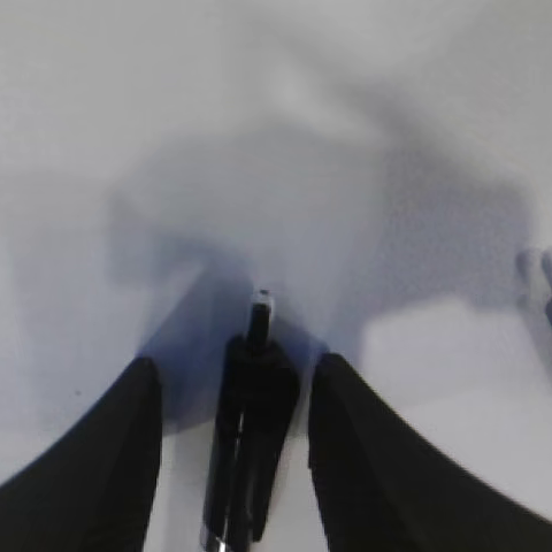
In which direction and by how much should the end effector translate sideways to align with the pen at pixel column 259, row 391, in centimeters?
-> Right: 0.5cm
